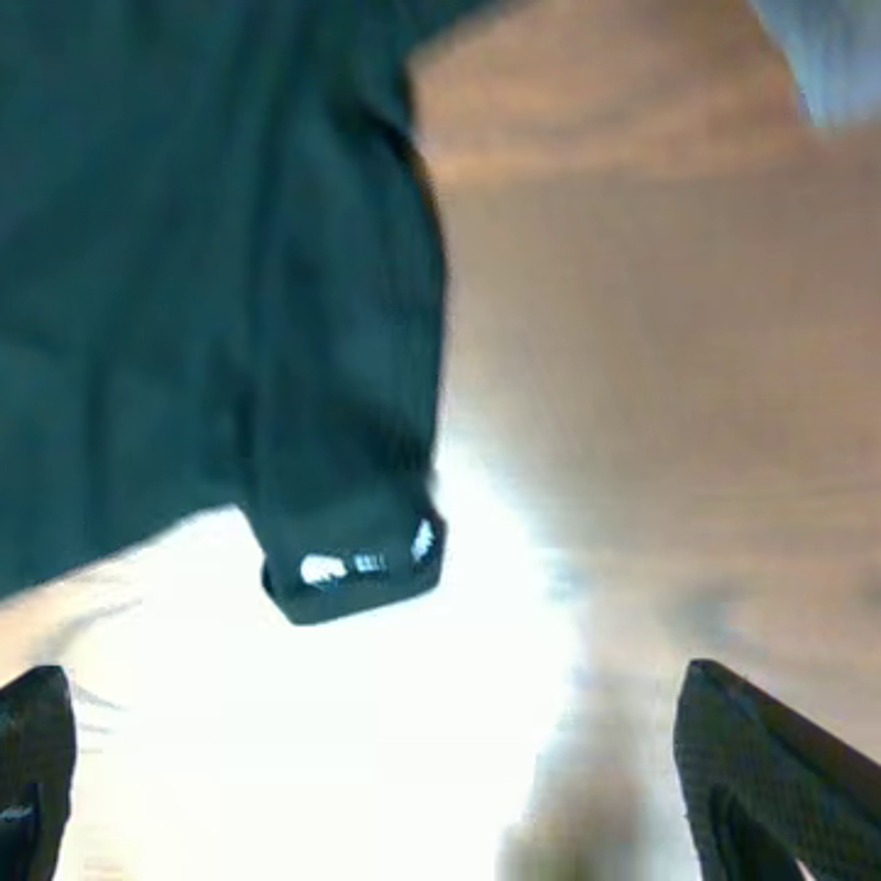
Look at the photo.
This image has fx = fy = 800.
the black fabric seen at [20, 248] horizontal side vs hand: Left.
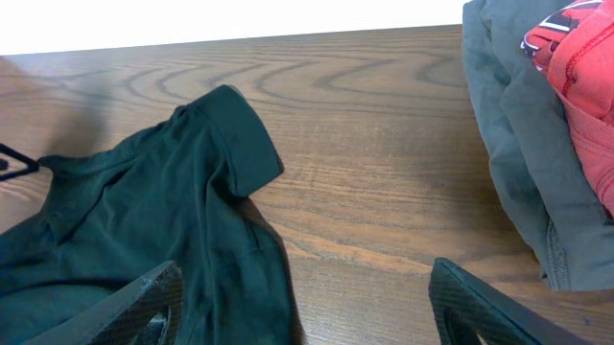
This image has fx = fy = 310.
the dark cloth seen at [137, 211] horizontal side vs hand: Left.
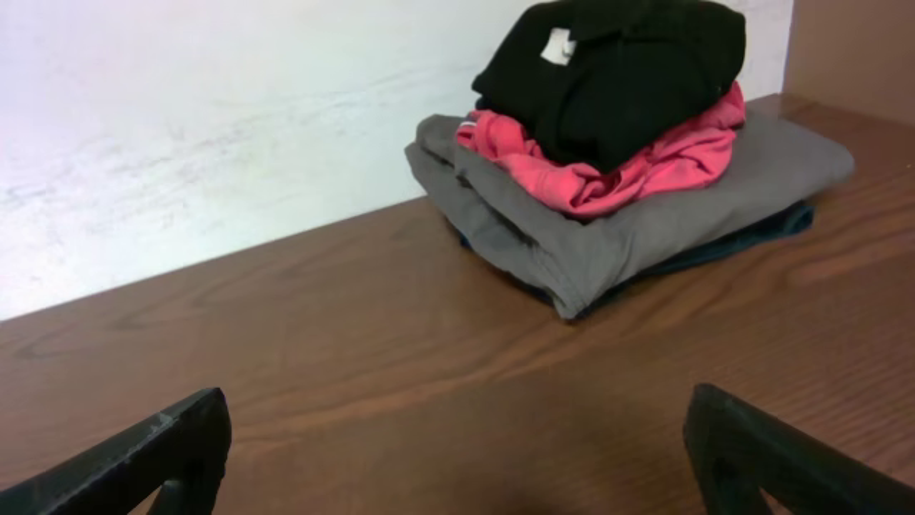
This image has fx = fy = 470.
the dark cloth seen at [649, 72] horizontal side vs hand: Right.
